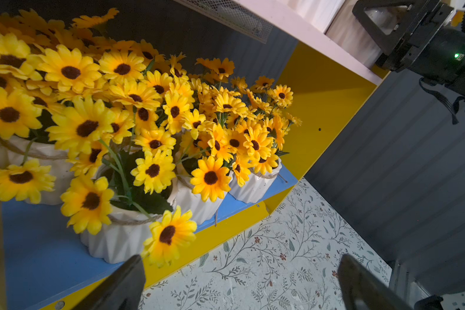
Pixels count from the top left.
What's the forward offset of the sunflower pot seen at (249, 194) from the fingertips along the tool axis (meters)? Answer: approximately 0.218 m
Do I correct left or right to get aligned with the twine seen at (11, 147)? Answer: left
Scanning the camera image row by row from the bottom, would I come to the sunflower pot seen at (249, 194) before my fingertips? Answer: no
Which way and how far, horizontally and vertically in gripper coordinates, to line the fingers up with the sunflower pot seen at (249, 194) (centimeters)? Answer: 1.6 cm to the right / 13.3 cm down
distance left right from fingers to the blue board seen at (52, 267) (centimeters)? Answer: 17.8 cm to the left
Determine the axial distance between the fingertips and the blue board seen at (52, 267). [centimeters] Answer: approximately 5.9 cm
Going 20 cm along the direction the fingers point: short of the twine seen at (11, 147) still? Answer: no
